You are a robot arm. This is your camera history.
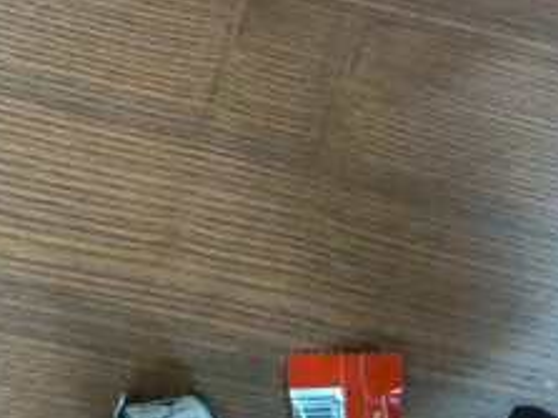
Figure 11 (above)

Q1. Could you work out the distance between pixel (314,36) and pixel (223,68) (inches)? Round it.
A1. 1 inch.

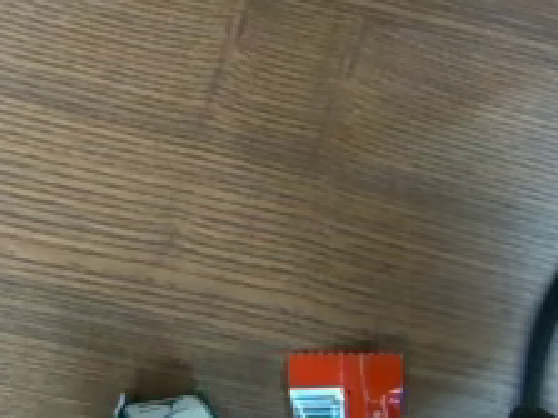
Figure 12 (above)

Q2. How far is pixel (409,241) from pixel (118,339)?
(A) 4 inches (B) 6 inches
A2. (A)

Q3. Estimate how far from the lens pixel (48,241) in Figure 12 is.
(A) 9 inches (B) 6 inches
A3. (A)

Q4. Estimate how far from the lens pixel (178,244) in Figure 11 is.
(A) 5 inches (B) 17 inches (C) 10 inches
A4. (C)

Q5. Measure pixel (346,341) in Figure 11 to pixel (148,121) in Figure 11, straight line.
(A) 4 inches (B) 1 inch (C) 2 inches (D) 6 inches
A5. (A)

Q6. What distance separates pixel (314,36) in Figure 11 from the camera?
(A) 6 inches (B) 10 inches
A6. (B)

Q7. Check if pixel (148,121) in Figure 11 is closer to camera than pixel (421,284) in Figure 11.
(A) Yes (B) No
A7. (A)

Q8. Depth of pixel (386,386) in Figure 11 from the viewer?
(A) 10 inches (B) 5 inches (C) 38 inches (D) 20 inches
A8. (A)

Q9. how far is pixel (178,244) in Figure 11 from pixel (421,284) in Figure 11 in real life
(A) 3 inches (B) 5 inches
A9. (A)

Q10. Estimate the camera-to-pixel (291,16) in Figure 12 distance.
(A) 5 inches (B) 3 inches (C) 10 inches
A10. (C)

